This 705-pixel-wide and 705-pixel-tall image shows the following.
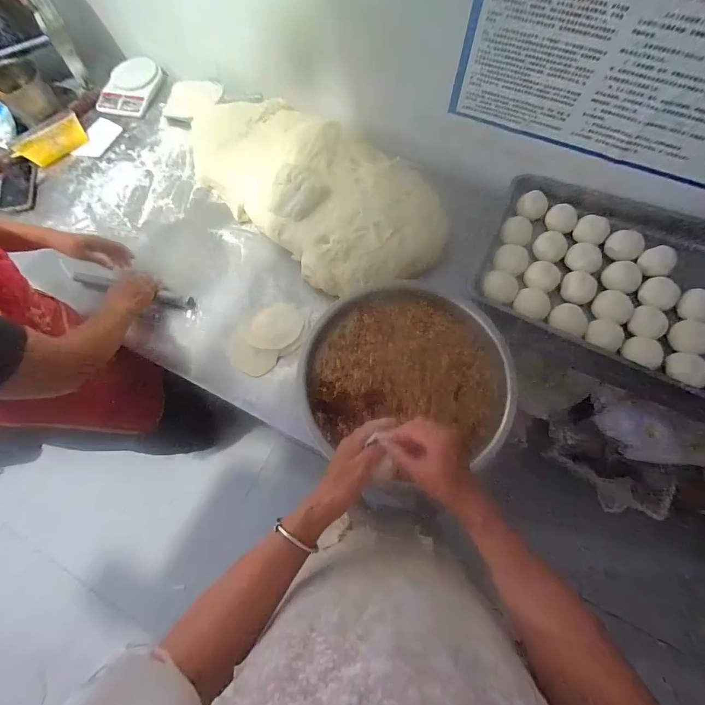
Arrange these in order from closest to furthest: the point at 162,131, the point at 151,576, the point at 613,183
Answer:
the point at 613,183 → the point at 162,131 → the point at 151,576

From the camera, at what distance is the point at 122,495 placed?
136.6 cm

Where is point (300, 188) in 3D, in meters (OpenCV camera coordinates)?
(-0.118, -0.369, 0.758)

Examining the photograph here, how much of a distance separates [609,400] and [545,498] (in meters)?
0.382

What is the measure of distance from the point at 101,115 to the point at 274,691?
1398 millimetres

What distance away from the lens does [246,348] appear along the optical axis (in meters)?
0.739

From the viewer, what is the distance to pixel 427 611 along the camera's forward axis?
31.2cm

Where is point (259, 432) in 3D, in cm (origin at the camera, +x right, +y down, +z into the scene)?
(-36.4, 31.5, 132.2)

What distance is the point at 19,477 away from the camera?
1.408 metres

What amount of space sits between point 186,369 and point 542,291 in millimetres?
794

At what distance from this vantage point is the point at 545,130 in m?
0.729

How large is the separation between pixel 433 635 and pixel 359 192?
2.481 feet

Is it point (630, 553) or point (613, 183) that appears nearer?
point (613, 183)

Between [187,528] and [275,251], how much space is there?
1.218m

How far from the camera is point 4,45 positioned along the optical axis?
93.3 centimetres

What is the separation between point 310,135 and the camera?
81.2 cm

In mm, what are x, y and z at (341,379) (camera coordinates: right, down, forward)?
(-21, 51, 641)

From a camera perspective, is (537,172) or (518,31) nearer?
(518,31)

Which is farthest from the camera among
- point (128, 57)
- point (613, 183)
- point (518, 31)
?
point (128, 57)

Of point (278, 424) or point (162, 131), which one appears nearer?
point (278, 424)

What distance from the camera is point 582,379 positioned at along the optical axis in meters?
0.932

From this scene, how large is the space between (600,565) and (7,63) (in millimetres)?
2304

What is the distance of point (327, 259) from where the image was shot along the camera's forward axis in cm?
74.7
